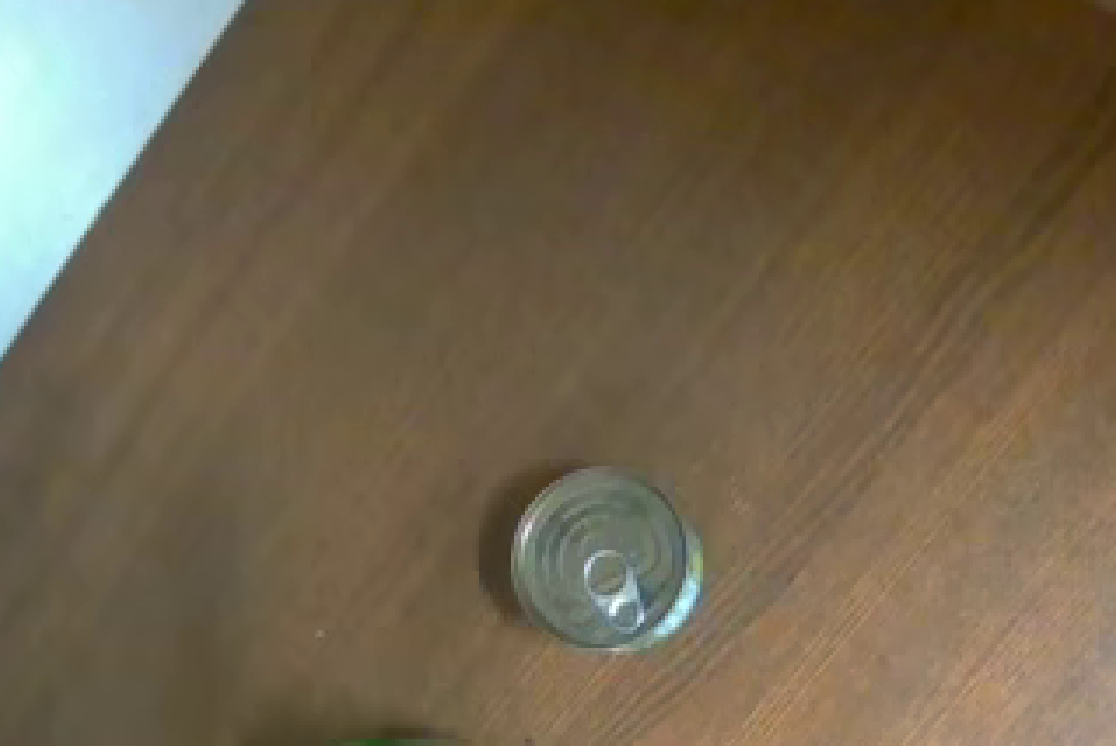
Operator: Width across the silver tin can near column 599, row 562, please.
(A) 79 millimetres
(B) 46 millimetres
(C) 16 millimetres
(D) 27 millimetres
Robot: A
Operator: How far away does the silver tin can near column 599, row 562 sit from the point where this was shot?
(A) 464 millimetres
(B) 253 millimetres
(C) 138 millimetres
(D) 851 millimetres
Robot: A
